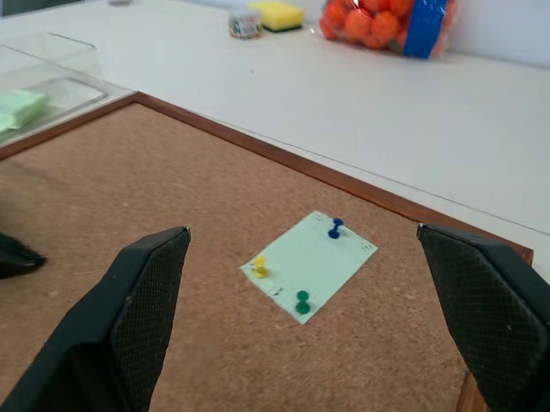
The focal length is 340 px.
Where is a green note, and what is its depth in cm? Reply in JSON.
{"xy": [307, 264], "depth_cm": 20.3}
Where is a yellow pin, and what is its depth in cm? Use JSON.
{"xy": [259, 268], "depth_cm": 19.9}
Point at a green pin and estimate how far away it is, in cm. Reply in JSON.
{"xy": [303, 303], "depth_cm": 18.2}
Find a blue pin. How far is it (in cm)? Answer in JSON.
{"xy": [334, 228], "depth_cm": 21.9}
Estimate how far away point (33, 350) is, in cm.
16.1
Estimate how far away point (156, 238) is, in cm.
9.0
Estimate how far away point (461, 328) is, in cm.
8.1
